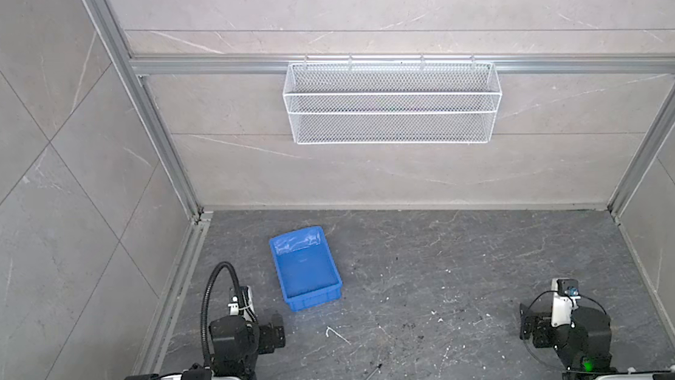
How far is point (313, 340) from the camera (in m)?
0.980
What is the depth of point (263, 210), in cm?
124.6
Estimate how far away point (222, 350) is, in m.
0.722
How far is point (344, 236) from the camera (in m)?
1.177
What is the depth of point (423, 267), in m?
1.105
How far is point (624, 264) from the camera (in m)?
1.123
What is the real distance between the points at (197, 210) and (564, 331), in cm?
100.2
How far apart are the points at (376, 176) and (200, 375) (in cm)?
79.3
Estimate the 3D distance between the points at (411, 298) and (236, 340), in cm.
44.2
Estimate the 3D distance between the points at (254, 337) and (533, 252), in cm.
71.4
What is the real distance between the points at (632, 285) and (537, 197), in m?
0.341
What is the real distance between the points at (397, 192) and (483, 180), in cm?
23.8
